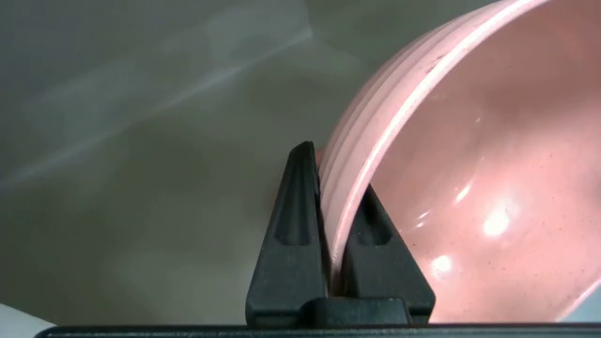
[INFO] camera-to-pink bowl at <470, 188> distance (centimeters): 16
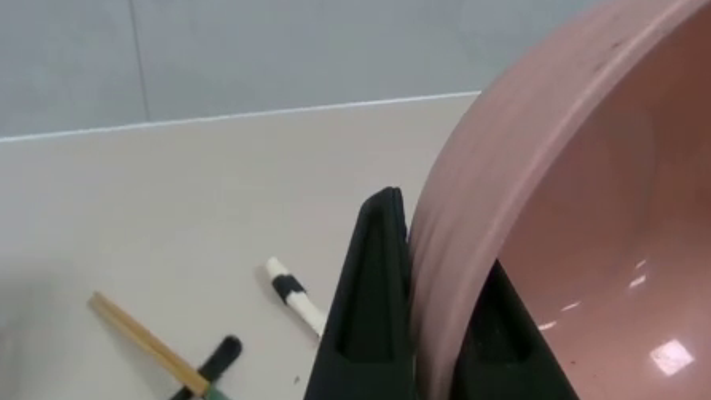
[INFO] camera-to-bowl at <667, 266> distance (centimeters): 16
